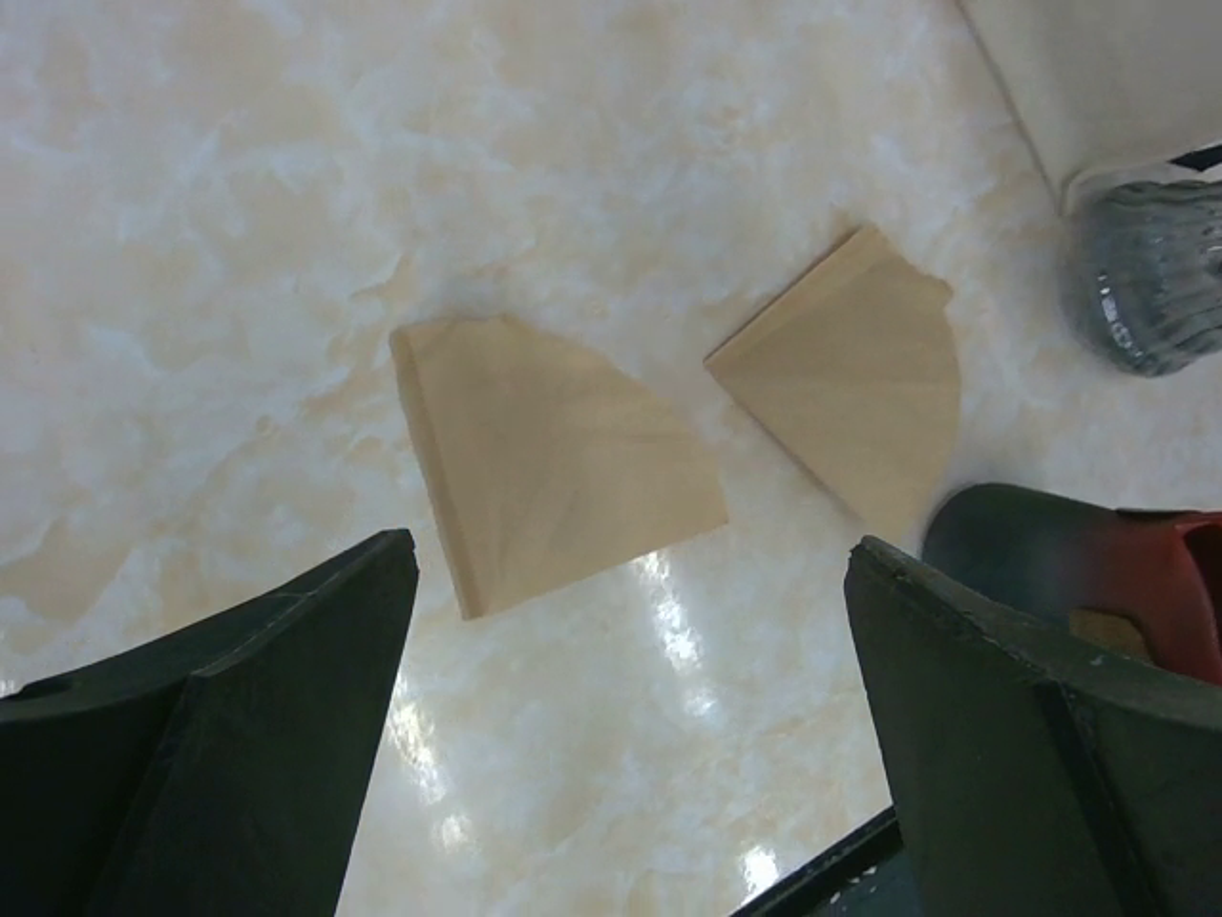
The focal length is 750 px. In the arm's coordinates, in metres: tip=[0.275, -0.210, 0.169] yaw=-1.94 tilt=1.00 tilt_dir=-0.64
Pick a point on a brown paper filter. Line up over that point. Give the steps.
Brown paper filter: pixel (562, 472)
Spot straight below the gripper: (482, 535)
Offset right in the picture ≈ 0.030 m
Offset up in the picture ≈ 0.023 m
Picture right, in the arm's axes = (cos(yaw), sin(yaw)) = (cos(-1.94), sin(-1.94)) = (-0.361, -0.933)
Picture up, in the arm's axes = (-sin(yaw), cos(yaw)) = (0.933, -0.361)
Move = offset right · picture right + offset up · picture up = 0.030 · (-0.361, -0.933) + 0.023 · (0.933, -0.361) = (0.011, -0.036) m
Goal = tip + move = (0.275, -0.210) + (0.011, -0.036) = (0.286, -0.246) m
Length of the move = √(0.011² + (-0.036)²) = 0.038 m
Lined up already (within 0.02 m)? 0.038 ≥ 0.02, so no
